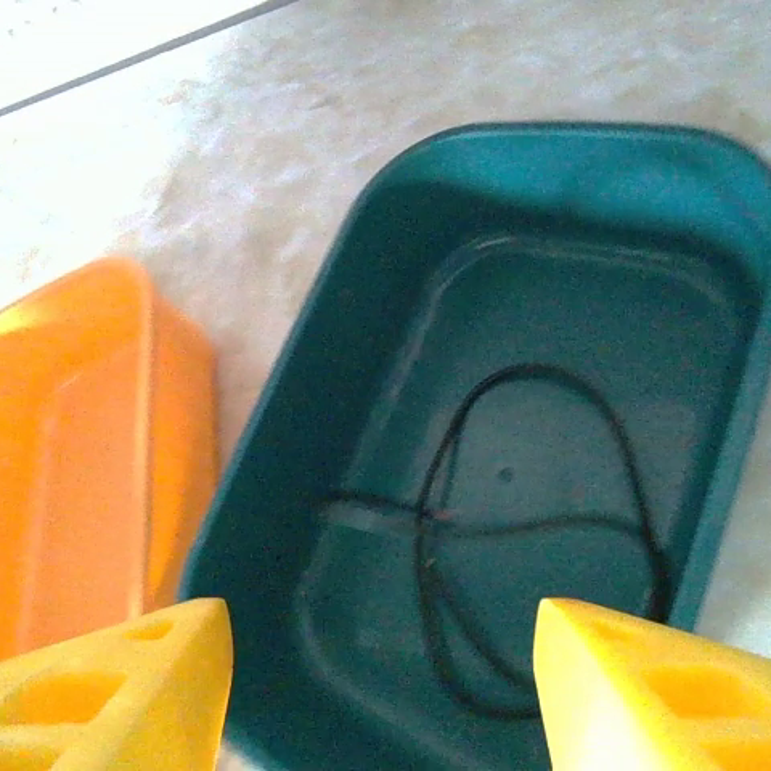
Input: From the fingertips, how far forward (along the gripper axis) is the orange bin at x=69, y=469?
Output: Close to 10.0in.
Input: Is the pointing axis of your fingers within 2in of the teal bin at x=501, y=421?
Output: no
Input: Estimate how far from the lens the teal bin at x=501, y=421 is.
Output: Its depth is about 10.5in.
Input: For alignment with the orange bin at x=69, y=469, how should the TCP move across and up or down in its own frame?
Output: Move the gripper 7.3in to the left and 5.3in down.
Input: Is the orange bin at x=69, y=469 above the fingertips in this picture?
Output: Yes.
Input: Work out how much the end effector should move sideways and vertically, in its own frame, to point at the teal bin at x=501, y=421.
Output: The sideways and vertical offset from the gripper's axis to the teal bin at x=501, y=421 is 2.0in to the right and 2.2in down.
